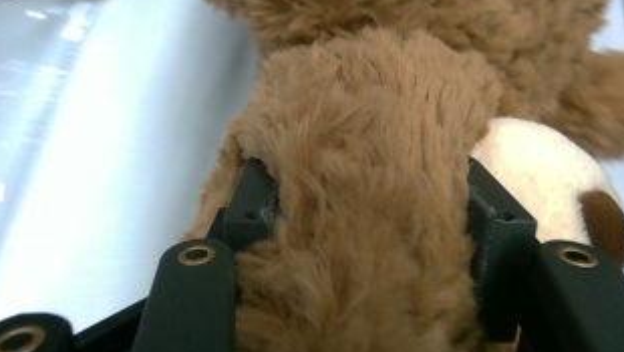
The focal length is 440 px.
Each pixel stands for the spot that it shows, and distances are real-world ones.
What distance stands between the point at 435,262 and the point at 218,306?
3.9 cm

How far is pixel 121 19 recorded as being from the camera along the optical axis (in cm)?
24.0

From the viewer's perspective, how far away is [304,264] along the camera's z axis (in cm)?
7.7

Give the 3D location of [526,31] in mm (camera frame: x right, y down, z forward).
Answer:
(73, -49, 144)

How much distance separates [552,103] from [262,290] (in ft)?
0.453

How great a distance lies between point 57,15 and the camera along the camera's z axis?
9.52 inches

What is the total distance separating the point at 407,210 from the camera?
0.083 meters

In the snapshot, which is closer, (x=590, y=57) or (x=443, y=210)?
(x=443, y=210)

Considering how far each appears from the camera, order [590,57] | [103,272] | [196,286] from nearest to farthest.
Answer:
[196,286] < [590,57] < [103,272]

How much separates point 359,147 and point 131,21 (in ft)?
0.667

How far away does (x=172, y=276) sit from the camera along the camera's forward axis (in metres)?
0.068

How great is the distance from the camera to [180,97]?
8.76 inches

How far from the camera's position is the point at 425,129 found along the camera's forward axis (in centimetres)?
9.2

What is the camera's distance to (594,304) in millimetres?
61

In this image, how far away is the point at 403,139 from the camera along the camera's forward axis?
9.0 centimetres

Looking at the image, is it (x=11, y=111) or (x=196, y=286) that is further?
(x=11, y=111)

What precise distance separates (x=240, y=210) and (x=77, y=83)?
0.624 ft

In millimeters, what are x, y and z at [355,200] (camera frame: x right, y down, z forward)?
(8, 4, 83)

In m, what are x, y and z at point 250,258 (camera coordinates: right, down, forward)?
(-0.011, 0.014, 0.078)

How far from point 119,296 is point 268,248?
13.9 centimetres

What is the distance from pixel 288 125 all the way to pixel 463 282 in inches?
1.79

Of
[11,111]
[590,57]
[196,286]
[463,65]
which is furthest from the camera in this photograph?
[11,111]
